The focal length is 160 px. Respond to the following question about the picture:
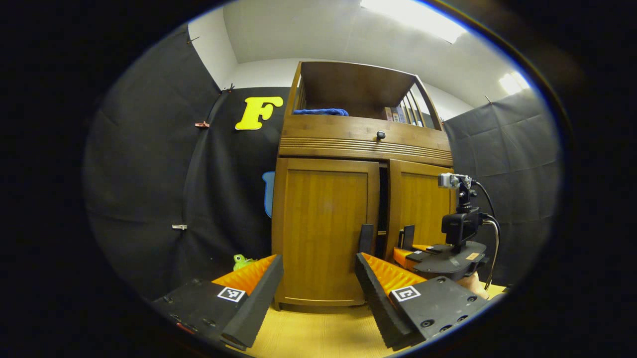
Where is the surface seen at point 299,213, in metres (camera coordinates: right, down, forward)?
(-0.046, 0.094, 0.397)

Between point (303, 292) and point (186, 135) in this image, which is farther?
point (186, 135)

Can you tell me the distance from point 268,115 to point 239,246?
92.4cm

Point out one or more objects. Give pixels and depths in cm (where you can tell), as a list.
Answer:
- brown wooden double-door shoe cabinet (358,144): 42.2 cm
- black drawer knob (380,135): 40.4 cm
- yellow wooden tabletop (318,333)
- blue cloth (320,112): 49.6 cm
- small green toy (242,261): 45.9 cm

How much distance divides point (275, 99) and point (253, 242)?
1041 mm

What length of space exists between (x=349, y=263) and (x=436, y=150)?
47.9 centimetres

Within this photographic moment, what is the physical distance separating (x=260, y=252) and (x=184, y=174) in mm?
669

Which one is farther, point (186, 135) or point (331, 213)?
point (186, 135)

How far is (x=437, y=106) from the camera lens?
133.1cm

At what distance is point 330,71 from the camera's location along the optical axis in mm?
614

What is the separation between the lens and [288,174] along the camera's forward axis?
0.412 m

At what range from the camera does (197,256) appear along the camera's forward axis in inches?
26.16

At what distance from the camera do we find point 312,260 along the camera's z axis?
379mm

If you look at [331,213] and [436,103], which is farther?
[436,103]

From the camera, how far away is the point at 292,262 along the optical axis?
37.6cm

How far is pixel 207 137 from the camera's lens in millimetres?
803

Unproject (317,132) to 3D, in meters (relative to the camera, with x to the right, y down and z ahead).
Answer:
(-0.001, -0.160, 0.434)

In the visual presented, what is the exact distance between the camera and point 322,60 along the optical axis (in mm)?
558
